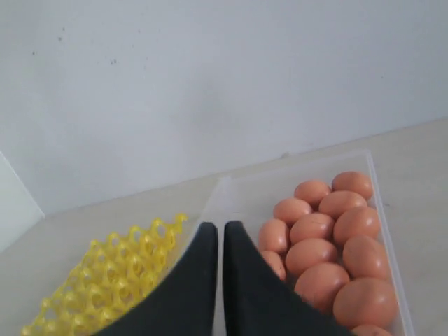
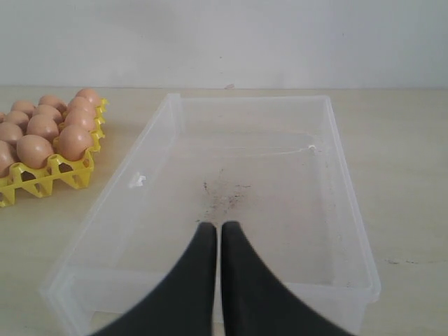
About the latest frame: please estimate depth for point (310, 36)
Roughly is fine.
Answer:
~0.60 metres.
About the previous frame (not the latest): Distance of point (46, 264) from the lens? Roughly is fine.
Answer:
~0.78 metres.
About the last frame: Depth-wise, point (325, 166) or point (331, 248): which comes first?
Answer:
Point (331, 248).
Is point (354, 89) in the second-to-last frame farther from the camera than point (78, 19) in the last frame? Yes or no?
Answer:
No.
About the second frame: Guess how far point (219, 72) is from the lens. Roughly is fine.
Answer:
~0.69 metres.
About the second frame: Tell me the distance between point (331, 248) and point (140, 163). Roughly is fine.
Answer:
~0.24 metres.
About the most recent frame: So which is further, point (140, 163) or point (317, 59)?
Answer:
Point (317, 59).
